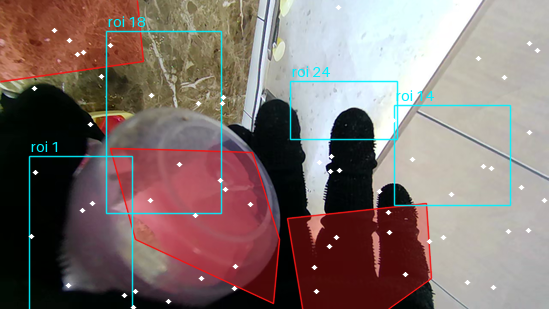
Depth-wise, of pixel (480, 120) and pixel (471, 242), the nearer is pixel (480, 120).
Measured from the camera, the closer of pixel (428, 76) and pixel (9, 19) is pixel (9, 19).
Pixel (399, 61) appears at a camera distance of 32.3 centimeters.
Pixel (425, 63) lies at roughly 30.6 centimeters from the camera.
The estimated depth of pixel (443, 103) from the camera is 31.9 centimeters.
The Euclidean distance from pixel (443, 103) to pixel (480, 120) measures 4.7 centimeters.
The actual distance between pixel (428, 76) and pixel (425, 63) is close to 1.8 centimeters.
